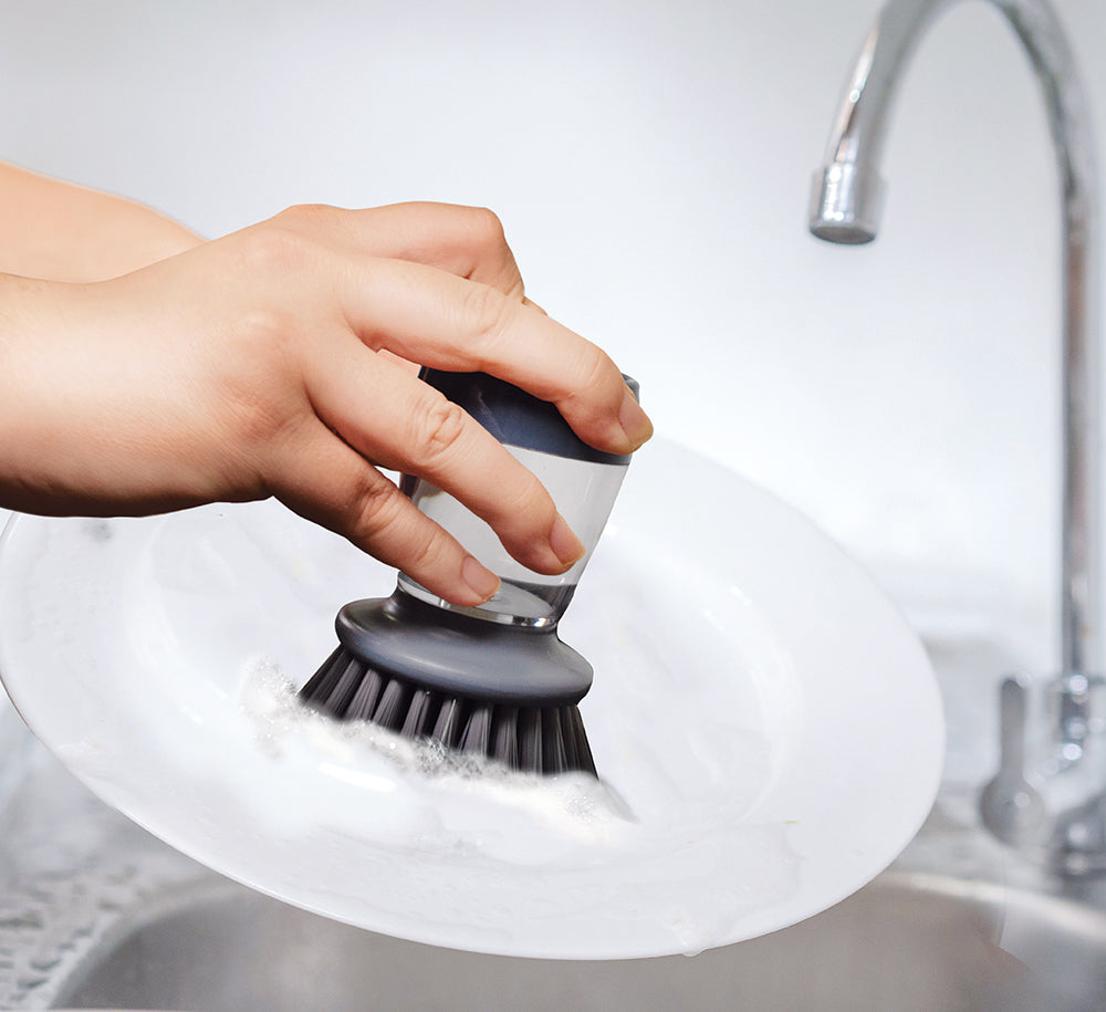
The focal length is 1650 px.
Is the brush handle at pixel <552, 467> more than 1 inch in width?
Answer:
yes
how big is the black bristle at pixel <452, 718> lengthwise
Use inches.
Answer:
2.8
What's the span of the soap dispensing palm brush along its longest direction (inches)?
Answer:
3.4
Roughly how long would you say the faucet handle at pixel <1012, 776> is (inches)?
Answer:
2.5
